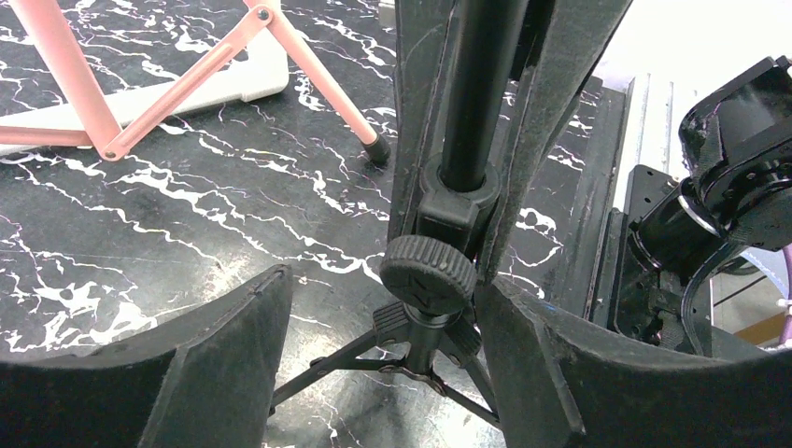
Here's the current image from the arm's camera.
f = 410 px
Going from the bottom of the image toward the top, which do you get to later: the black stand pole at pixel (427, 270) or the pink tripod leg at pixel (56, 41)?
the pink tripod leg

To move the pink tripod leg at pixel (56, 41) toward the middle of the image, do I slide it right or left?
right

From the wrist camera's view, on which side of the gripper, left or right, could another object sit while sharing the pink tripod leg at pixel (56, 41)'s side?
left

